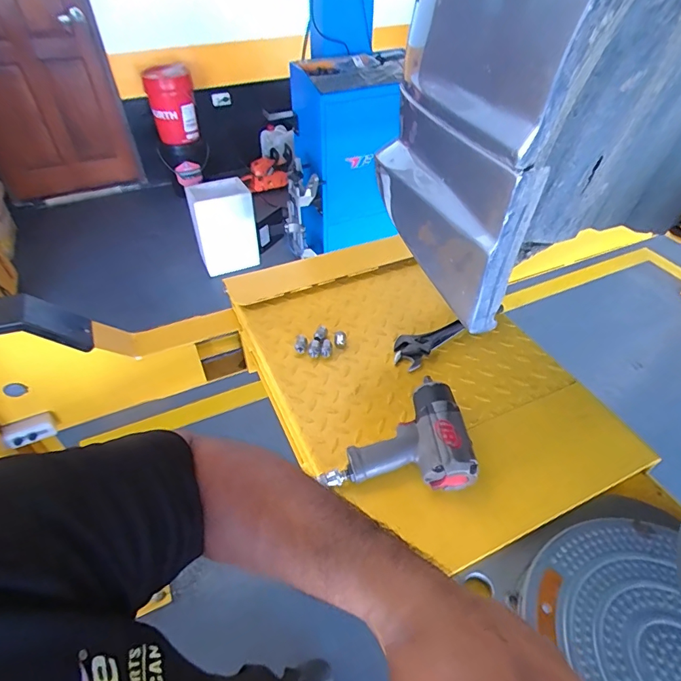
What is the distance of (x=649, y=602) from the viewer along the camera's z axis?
53.9 cm

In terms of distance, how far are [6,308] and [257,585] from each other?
1057mm

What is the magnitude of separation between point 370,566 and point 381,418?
477 mm

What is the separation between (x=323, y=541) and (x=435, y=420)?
0.410 meters

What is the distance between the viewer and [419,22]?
538 mm

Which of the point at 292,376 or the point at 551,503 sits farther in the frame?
the point at 292,376

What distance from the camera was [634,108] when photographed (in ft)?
1.353

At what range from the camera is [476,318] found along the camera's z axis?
1.451 ft

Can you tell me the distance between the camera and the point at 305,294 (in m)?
0.949

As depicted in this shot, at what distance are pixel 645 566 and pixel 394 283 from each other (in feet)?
2.136

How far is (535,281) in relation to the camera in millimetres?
2560

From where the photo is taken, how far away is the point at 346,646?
4.055ft

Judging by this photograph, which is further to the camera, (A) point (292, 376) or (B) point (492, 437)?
(A) point (292, 376)

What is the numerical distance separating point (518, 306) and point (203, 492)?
7.617ft

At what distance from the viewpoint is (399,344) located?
83.3 cm

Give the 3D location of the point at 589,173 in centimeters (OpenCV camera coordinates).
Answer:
(25.7, -17.3, 45.9)

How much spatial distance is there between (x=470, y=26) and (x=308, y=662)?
1477mm

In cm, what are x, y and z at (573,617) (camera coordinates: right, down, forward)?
(27.4, 32.6, 52.3)

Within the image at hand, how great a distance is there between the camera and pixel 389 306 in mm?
944

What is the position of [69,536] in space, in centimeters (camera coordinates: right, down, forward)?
(-13.3, 9.6, 21.8)

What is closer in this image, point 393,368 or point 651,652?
point 651,652

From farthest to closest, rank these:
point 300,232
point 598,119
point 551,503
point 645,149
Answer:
1. point 300,232
2. point 551,503
3. point 645,149
4. point 598,119

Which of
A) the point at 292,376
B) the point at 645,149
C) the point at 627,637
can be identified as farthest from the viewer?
the point at 292,376
